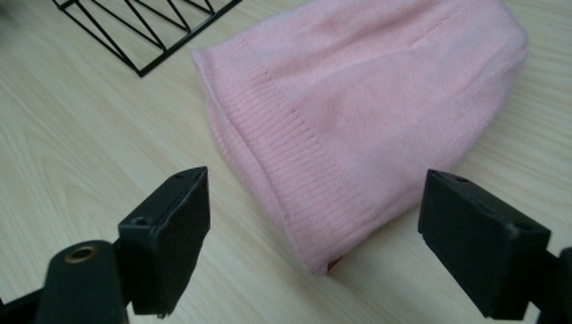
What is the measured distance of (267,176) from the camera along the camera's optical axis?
0.573 feet

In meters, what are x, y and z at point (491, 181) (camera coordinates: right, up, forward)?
(0.123, -0.012, 0.174)

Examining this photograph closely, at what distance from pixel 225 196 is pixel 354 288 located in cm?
9.8

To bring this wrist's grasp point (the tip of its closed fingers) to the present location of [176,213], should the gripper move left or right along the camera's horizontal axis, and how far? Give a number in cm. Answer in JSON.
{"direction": "left", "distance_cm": 3.6}

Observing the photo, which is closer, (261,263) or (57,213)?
(261,263)

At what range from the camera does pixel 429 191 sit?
0.296 ft

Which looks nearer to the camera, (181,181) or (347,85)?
(181,181)

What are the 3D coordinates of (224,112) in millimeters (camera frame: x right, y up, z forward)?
(-41, 33, 197)

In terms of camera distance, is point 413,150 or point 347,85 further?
point 347,85

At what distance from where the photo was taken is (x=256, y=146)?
0.627 feet

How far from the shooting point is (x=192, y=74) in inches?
10.25

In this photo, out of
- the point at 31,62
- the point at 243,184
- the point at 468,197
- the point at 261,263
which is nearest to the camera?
the point at 468,197

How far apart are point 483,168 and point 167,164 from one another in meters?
0.213

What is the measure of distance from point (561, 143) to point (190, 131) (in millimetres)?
248

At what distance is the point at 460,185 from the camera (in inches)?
3.20

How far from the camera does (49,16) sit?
35.2 centimetres

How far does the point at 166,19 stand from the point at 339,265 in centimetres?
29.4

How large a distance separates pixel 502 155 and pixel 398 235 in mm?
84

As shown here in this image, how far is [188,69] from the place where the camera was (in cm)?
26.5

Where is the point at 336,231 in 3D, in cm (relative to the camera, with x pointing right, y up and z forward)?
(2.5, -3.5, 14.6)

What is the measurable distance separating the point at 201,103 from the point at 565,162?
25.0cm

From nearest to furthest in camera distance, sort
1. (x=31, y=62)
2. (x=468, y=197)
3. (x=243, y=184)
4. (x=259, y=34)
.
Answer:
(x=468, y=197)
(x=243, y=184)
(x=259, y=34)
(x=31, y=62)

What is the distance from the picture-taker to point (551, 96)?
19.3cm

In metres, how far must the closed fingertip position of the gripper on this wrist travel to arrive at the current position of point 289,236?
0.046

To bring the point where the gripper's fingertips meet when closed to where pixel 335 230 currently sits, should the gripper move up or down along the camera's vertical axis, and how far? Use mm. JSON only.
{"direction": "down", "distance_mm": 28}

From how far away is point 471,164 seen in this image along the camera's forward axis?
0.181 meters

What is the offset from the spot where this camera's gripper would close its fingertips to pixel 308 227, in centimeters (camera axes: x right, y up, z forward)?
(0.3, -2.7, 3.8)
